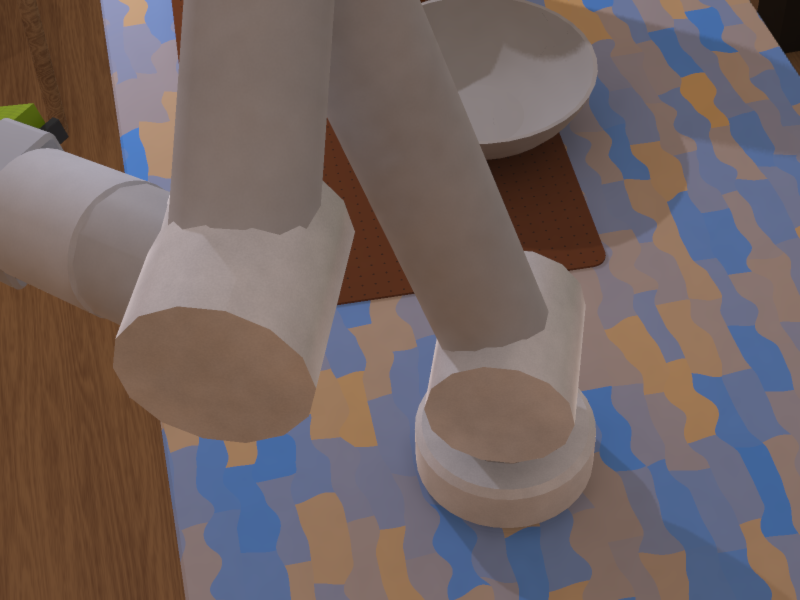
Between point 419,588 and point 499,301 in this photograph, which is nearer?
point 499,301

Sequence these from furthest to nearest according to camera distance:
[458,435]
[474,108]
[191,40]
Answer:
[474,108], [458,435], [191,40]

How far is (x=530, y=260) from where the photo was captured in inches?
31.51

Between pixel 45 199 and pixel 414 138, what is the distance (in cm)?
16.4

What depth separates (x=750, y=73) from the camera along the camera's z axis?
1111 mm

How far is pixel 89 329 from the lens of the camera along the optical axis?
2.12 m

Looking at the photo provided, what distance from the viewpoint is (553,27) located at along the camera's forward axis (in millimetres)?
1088

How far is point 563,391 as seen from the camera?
2.491ft

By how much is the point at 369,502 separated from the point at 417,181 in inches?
9.58

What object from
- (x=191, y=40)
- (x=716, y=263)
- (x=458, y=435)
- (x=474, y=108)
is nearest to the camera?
(x=191, y=40)

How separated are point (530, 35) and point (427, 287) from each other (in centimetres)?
42.1

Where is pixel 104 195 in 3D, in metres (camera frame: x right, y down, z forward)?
(-0.123, -0.044, 0.619)

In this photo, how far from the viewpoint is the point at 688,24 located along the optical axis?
3.791ft

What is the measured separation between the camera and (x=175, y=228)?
1.879 ft

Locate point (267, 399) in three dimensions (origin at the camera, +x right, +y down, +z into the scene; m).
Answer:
(-0.051, 0.038, 0.567)

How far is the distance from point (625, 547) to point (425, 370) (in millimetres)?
173

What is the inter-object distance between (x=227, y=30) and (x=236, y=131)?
39 mm

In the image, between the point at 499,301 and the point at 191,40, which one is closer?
the point at 191,40

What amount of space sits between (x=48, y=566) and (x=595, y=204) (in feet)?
3.55

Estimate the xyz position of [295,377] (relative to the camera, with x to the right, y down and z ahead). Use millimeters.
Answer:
(-39, 29, 555)

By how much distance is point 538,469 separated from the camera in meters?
0.82

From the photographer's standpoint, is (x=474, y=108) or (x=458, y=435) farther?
(x=474, y=108)

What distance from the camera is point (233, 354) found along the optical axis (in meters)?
0.55
